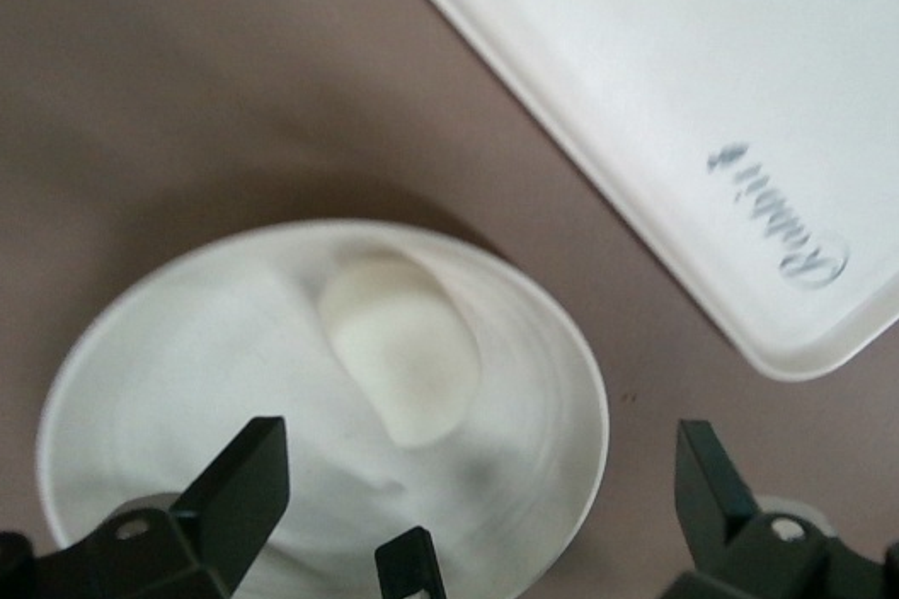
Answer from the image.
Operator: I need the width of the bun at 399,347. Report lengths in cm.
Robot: It's about 4 centimetres across.
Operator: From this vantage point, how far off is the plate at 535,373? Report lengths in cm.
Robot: It's about 26 centimetres away.
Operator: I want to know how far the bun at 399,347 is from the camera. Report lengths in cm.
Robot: It's 24 centimetres away.
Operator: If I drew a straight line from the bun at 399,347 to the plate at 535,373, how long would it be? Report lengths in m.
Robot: I get 0.06 metres.
